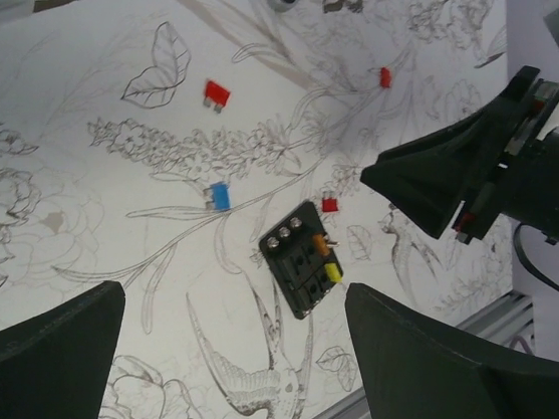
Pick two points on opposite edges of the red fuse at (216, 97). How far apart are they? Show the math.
Actual size ~ 1.9 cm
Opposite edges: (205, 90), (226, 103)
Apparent size = sqrt((226 - 205)**2 + (103 - 90)**2) = 25 px
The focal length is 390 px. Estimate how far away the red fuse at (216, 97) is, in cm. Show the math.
Distance = focal length * actual size / apparent size = 390 * 1.9 / 25 = 29.6 cm
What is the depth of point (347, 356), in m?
0.401
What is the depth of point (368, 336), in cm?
12.4
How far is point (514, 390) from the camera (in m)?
0.058
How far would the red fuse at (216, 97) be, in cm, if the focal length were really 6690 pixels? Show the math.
Distance = focal length * actual size / apparent size = 6690 * 1.9 / 25 = 508.4 cm
